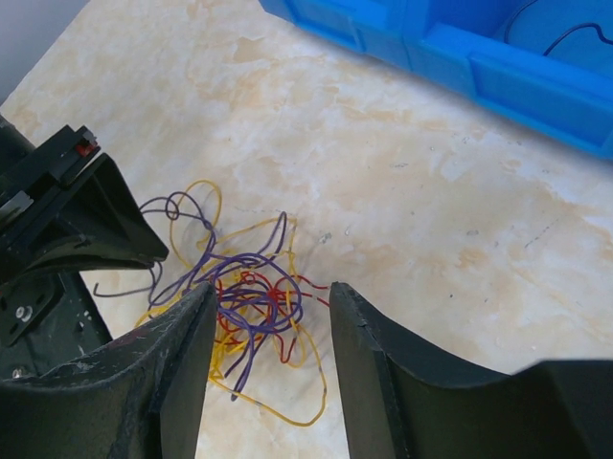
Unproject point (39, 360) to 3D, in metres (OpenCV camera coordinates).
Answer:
(-0.218, 0.107, 0.324)

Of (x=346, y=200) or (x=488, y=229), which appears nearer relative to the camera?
(x=488, y=229)

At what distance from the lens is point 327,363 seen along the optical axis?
234 mm

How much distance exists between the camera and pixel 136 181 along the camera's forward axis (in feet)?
1.182

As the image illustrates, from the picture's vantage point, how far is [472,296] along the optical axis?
21.7 cm

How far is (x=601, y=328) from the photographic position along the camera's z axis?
191 millimetres

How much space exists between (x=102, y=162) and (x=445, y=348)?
8.34 inches

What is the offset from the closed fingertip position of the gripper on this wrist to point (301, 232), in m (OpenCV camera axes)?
(0.008, -0.019, 0.124)

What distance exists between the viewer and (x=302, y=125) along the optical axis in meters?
0.305

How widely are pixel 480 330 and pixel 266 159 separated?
18.3cm

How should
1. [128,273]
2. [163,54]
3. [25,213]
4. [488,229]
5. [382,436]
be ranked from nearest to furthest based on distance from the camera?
[382,436], [25,213], [488,229], [128,273], [163,54]

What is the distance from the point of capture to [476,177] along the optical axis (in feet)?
0.783

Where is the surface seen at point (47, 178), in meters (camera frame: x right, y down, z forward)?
(-0.124, -0.025, 0.191)

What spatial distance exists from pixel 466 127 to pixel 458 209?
0.053 m

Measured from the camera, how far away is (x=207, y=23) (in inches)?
15.82

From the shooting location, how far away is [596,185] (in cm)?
21.3

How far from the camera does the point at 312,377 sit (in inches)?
9.25

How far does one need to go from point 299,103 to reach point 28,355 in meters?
0.301

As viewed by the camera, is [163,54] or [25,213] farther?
[163,54]

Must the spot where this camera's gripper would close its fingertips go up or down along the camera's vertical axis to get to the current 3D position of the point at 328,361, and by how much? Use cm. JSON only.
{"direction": "down", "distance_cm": 5.4}

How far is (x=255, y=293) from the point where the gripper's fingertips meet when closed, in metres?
0.111

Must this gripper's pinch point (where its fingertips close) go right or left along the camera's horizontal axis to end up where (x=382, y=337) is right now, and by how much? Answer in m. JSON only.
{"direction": "right", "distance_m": 0.028}

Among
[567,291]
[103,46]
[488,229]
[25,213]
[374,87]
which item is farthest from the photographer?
[103,46]

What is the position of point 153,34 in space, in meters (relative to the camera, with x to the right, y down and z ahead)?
(-0.165, -0.210, 0.436)

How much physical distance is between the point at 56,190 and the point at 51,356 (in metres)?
0.197

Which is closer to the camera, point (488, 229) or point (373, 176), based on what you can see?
point (488, 229)

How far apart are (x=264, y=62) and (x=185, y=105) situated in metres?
0.083
